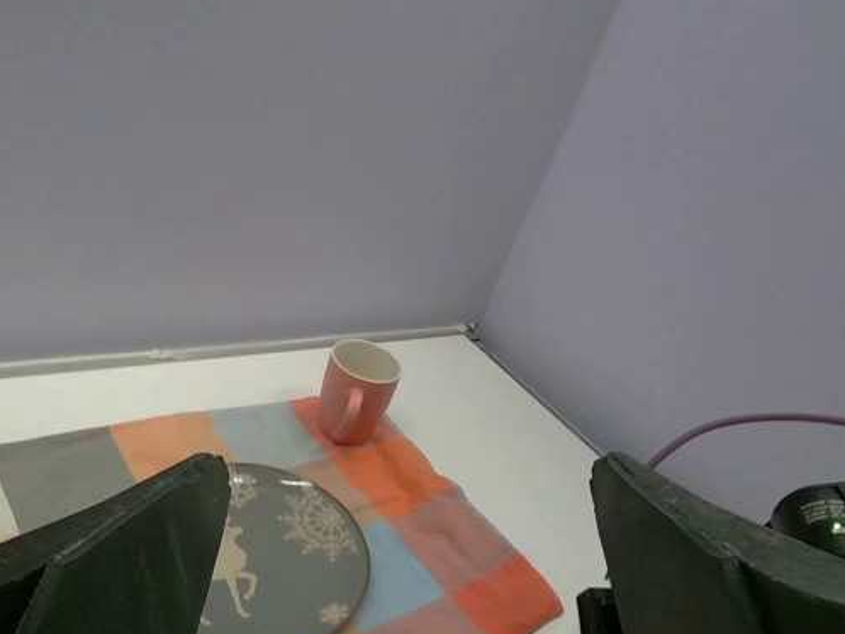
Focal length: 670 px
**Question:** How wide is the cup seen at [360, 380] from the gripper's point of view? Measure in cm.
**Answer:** About 7.5cm across.

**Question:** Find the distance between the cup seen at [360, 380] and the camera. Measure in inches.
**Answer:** Its depth is about 27.6in.

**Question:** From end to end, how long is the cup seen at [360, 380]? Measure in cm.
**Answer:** 11.9cm.

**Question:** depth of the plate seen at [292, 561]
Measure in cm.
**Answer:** 59.7cm or so.

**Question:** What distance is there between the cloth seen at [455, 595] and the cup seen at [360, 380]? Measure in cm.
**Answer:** Looks like 23.8cm.

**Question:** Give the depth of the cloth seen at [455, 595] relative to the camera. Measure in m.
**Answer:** I'd say 0.639m.

